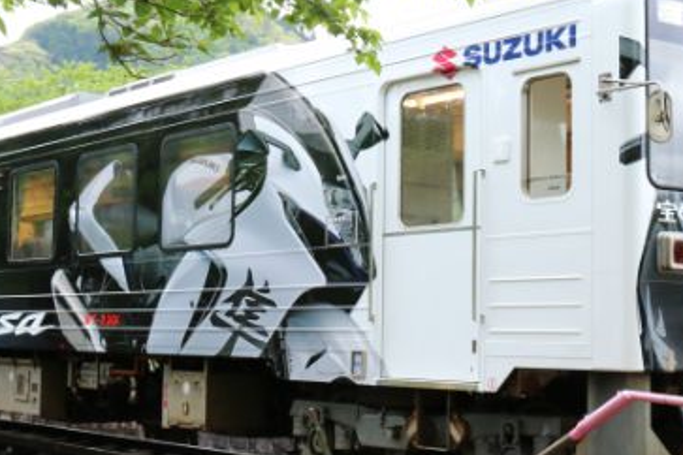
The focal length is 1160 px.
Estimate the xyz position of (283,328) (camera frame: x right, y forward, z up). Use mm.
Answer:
(-399, 7945, -688)

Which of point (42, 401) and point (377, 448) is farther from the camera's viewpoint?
point (42, 401)

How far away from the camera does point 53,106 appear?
1152 centimetres

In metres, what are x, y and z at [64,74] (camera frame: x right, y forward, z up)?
(-7.01, 29.47, 3.88)

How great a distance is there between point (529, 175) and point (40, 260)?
558 cm

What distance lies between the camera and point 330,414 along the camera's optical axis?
7.93 metres

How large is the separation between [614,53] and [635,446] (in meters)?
2.10

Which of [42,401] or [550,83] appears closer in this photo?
[550,83]

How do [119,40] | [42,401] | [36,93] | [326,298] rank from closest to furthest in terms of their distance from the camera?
1. [119,40]
2. [326,298]
3. [42,401]
4. [36,93]

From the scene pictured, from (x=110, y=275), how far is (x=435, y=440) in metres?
3.65

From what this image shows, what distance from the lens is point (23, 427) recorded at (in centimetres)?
1438

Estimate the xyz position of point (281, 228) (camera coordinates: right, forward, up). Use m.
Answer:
(-0.42, 8.08, -0.01)

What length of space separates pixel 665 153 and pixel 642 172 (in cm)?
24

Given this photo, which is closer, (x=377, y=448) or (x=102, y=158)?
(x=377, y=448)

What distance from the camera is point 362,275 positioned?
7.43m

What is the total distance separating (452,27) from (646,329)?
2.21m

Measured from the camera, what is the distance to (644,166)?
621cm

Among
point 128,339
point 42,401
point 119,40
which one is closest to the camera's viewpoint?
point 119,40

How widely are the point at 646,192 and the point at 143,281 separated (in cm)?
446

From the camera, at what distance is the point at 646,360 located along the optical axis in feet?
20.0

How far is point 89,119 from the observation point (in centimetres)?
1025

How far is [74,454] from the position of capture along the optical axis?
38.8ft

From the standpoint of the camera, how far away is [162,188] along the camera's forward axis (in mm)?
9191
